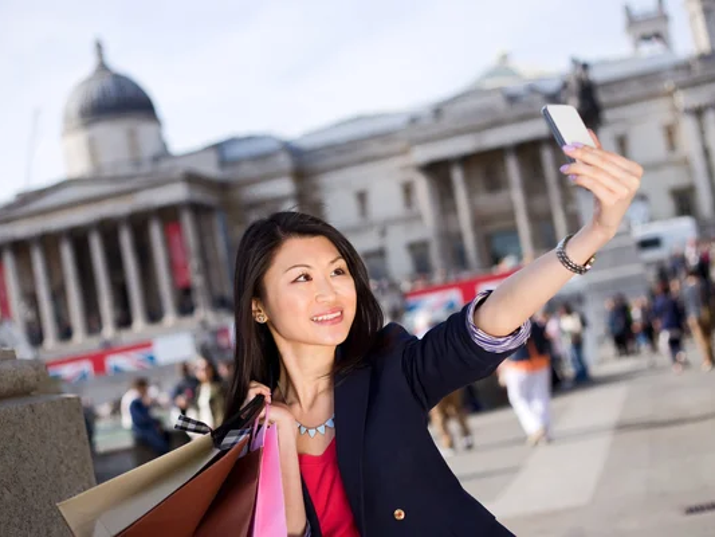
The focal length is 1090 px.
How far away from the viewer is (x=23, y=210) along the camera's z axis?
64.4m

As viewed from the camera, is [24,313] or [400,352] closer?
[400,352]

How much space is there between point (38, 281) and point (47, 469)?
64.9m

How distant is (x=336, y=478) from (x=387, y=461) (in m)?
0.18

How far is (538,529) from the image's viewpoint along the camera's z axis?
6.77 m

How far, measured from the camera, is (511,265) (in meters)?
40.0

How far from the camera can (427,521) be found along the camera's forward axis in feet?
8.22

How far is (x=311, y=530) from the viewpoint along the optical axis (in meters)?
2.62

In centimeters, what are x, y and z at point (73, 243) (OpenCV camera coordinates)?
(-1725, -151, 6644)

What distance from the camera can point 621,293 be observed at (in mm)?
28063

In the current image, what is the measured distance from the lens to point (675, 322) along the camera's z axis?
18550 mm

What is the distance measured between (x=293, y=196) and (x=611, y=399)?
52.9m

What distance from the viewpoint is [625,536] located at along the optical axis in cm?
607

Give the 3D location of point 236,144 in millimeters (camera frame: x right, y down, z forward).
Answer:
(-8182, -8411, 74061)

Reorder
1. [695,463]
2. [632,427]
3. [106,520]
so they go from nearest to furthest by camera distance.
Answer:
[106,520] → [695,463] → [632,427]

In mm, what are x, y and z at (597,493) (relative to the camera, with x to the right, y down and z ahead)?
(1717, 1607, 7777)

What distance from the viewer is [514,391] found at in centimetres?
1255

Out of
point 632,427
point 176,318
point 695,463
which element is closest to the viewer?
point 695,463

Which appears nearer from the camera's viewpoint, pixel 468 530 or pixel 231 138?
pixel 468 530

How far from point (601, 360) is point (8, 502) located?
25295mm

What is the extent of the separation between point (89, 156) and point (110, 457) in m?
58.0

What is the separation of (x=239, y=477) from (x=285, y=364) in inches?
20.0

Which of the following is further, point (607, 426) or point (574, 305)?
point (574, 305)
